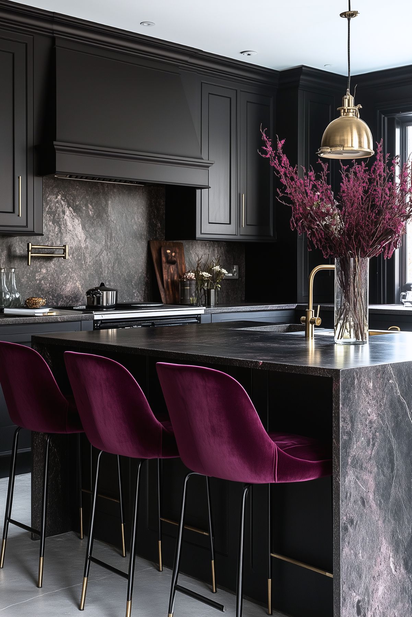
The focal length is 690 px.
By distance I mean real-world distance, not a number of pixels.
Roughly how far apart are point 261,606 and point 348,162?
14.6 feet

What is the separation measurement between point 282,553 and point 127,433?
69cm

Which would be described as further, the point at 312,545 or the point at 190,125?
the point at 190,125

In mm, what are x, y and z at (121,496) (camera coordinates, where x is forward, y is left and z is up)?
(2814, 342, -764)

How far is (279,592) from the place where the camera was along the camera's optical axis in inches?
93.4

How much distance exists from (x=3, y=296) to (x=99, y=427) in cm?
248

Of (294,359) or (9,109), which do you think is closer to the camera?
(294,359)

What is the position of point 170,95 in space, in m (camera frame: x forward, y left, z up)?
(5.10, 0.26, 1.57)

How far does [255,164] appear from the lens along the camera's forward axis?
5.83m

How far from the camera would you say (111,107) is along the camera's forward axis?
15.5 ft

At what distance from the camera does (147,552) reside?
2855 millimetres

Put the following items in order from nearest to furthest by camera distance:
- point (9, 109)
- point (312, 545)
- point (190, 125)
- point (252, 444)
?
point (252, 444) < point (312, 545) < point (9, 109) < point (190, 125)

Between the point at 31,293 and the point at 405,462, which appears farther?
the point at 31,293

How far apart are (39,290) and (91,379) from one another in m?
2.76

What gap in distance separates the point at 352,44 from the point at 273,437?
12.3 ft

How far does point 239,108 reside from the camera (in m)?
5.68

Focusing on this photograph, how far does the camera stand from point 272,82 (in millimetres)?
5859

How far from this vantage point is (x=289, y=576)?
2.34 m

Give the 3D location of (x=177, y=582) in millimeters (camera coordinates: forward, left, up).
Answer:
(2568, 106, -1018)

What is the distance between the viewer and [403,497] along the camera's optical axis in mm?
2170

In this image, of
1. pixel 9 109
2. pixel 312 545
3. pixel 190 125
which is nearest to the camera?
pixel 312 545

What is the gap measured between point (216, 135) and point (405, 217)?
3245 mm

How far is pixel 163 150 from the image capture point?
5.01m
